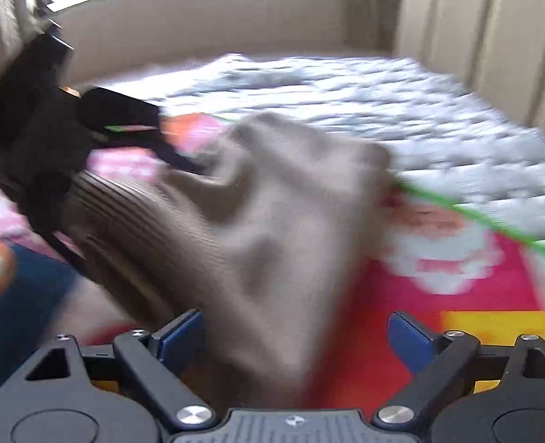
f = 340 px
Can you tell me whether pixel (88, 22) or pixel (455, 305) is closer to the camera? Pixel (455, 305)
depth from camera for pixel (280, 23)
I need it in m. ~1.47 m
Can you tell how far pixel (110, 326) is from the camera (m)? ~0.21 m
Report the depth value at pixel (66, 387). I need it in m. ~0.06 m
Measure the straight-line distance from pixel (455, 305) to pixel (98, 40). I need it in m. ~1.76 m
Find the depth of pixel (98, 74). I need it in m. ~1.44 m
Give me the direct distance from pixel (88, 22) to pixel (280, 23). I need it in m. ~0.94 m
